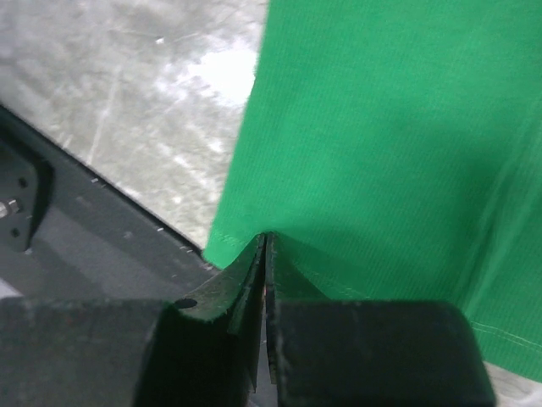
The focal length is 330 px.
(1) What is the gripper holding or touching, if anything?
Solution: The edge of a green cloth
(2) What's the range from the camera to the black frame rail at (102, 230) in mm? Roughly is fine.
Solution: 193 mm
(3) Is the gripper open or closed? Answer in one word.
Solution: Closed
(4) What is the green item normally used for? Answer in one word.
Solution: Cleaning
